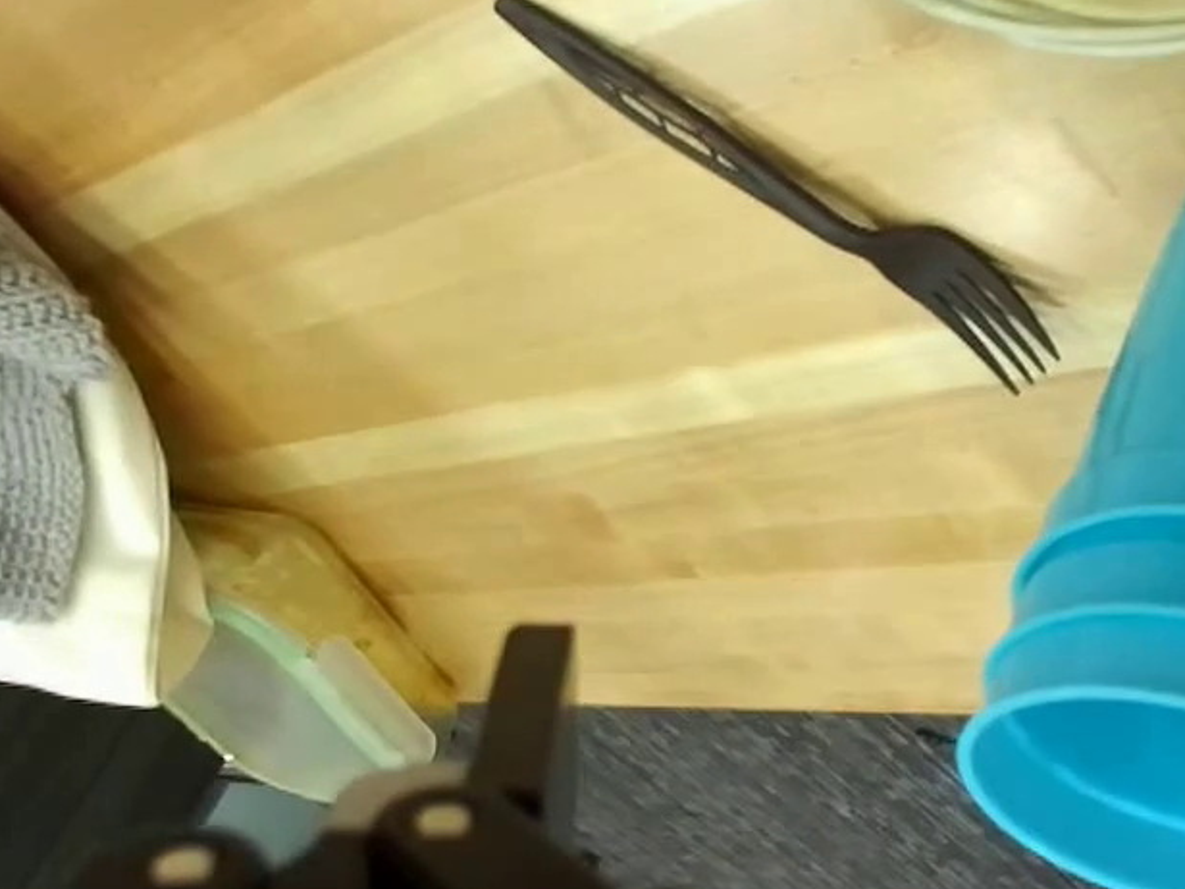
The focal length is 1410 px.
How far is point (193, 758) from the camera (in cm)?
102.6
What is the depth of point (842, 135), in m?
0.35
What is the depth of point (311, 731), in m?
0.70
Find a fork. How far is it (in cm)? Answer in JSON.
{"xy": [802, 205], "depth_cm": 36.3}
